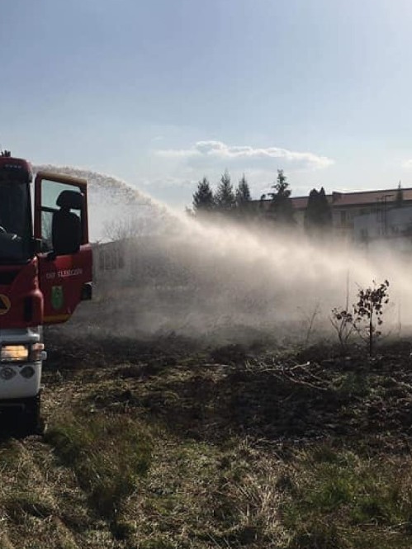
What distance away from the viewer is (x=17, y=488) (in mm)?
5348

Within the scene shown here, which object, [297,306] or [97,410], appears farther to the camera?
[297,306]

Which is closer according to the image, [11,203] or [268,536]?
[268,536]

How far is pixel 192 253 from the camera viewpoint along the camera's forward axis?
2074cm

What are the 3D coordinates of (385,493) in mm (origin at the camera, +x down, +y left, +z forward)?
(1785, -1467, 4888)

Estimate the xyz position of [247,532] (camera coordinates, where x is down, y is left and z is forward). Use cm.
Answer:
(186, -30, 437)

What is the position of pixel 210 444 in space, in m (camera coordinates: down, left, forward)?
(1.88, -0.05, 6.79)

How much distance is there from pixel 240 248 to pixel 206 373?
10.2 metres

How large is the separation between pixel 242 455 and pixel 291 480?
942 millimetres

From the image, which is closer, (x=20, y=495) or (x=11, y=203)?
(x=20, y=495)

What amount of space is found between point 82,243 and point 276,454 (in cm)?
440

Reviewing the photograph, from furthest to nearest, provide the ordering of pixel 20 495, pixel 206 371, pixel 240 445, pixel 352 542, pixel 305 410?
pixel 206 371 → pixel 305 410 → pixel 240 445 → pixel 20 495 → pixel 352 542

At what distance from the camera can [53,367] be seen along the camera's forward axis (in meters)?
12.5

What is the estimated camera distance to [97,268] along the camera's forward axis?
23.8 m

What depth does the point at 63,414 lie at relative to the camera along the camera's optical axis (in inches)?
322

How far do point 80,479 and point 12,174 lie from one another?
363 cm

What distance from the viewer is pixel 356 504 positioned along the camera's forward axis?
477 cm

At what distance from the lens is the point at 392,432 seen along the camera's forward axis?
22.9ft

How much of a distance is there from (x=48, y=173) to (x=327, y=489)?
5.17 metres

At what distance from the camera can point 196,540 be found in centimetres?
436

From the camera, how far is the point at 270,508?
473 centimetres

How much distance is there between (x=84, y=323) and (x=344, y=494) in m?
15.1

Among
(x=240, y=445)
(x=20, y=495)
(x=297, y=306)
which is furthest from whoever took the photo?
(x=297, y=306)
